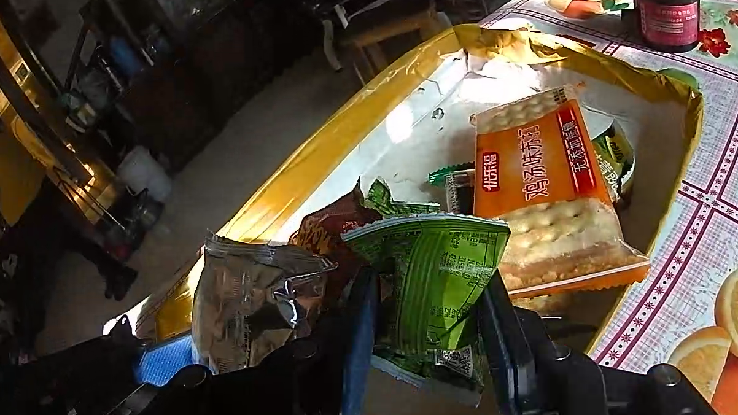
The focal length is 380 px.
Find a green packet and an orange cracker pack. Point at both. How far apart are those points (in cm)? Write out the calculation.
Green packet: at (442, 260), depth ≈ 10.9 cm
Orange cracker pack: at (538, 174), depth ≈ 15.4 cm
Offset in the image plane ≈ 5.0 cm
Depth offset = 15.4 - 10.9 = 4.5 cm
Total distance = sqrt(offset in the image plane^2 + depth offset^2) = sqrt(5.0^2 + 4.5^2) = 6.7 cm
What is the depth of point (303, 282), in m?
0.137
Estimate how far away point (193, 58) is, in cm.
225.2
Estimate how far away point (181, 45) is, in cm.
216.2
